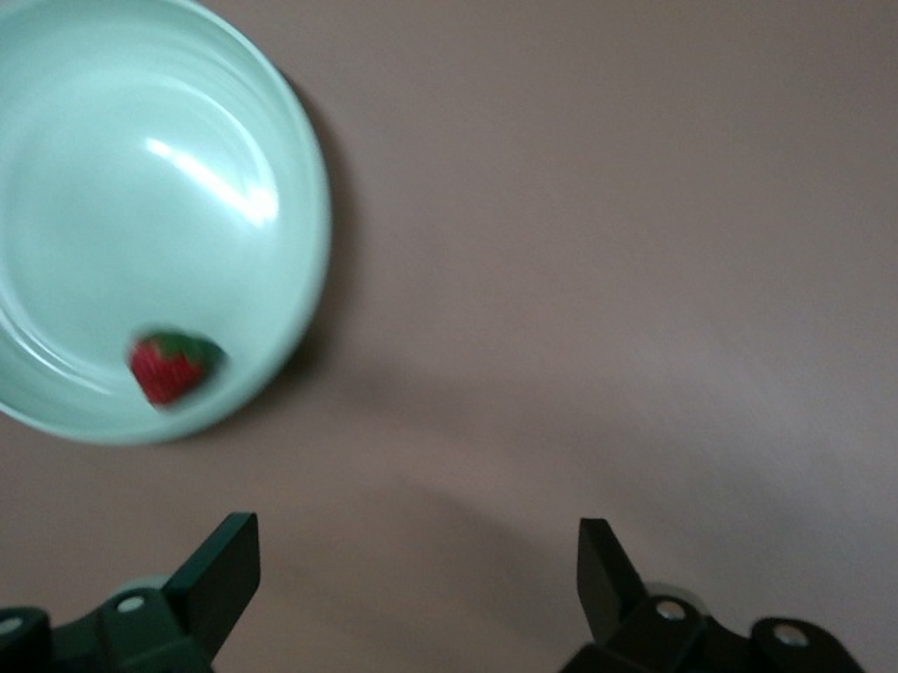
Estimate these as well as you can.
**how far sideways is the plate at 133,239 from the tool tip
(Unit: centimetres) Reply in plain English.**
14.1 centimeters left to line up with the plate at 133,239.

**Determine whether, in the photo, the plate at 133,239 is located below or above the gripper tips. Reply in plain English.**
The plate at 133,239 appears above the gripper tips in the photo.

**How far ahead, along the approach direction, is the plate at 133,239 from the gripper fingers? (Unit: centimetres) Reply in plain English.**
Around 10.0 centimeters forward.

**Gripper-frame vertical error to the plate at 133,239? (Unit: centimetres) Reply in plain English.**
10.3 centimeters up relative to the gripper axis.

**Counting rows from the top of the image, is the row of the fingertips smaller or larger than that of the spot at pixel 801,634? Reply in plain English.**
The row number is smaller for the fingertips.

